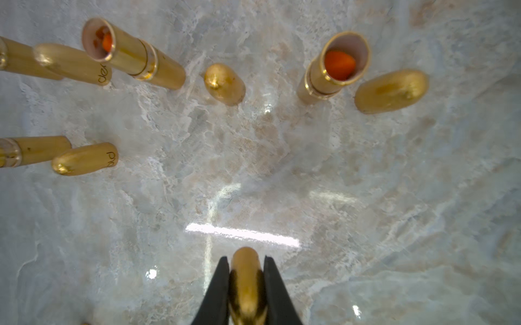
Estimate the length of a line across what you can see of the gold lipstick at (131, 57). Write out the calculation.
Physical size ≈ 1.8 cm
Endpoints: (124, 71), (141, 40)
Size in pixels = √((141 - 124)² + (71 - 40)²) = 35 px
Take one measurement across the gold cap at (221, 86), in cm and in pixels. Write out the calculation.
Physical size ≈ 1.7 cm
Endpoints: (212, 96), (235, 73)
Size in pixels = √((235 - 212)² + (96 - 73)²) = 33 px
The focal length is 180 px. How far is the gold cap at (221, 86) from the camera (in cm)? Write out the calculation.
Depth = focal length · physical size / size in pixels = 180 · 1.7 / 33 = 9.3 cm
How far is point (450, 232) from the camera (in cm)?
12.5
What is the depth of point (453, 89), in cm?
11.0
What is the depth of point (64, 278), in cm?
18.8
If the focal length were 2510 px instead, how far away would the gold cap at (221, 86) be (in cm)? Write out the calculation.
Depth = focal length · physical size / size in pixels = 2510 · 1.7 / 33 = 129.3 cm
